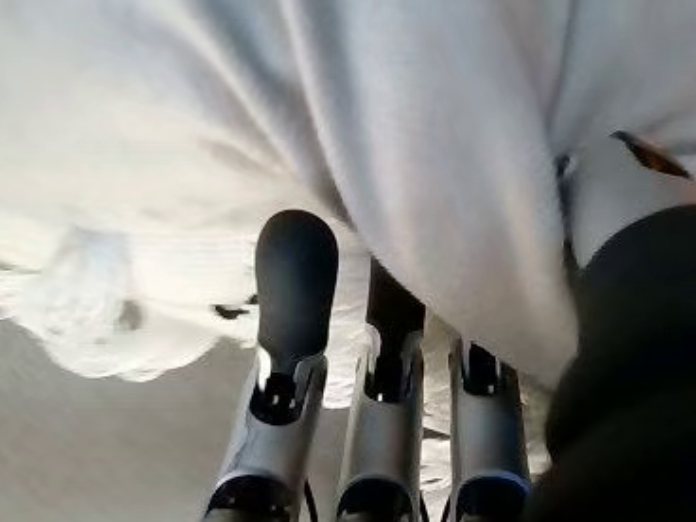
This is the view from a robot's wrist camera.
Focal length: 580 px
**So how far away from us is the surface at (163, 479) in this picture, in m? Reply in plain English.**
The camera sees the surface at (163, 479) at a depth of 0.435 m.

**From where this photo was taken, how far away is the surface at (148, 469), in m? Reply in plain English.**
The picture puts the surface at (148, 469) at a depth of 0.430 m.

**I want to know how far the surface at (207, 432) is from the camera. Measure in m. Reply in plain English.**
From where the picture was taken, the surface at (207, 432) is about 0.440 m away.

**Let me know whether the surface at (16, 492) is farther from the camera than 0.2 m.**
Yes.

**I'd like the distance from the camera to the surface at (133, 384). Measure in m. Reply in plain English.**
The distance between the lens and the surface at (133, 384) is 0.418 m.

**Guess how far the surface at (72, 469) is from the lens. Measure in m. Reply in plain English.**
In camera coordinates, the surface at (72, 469) has a depth of 0.414 m.

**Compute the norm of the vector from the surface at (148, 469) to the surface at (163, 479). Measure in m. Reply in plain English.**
In the real scene, the surface at (148, 469) and the surface at (163, 479) are separated by 0.013 m, point to point.

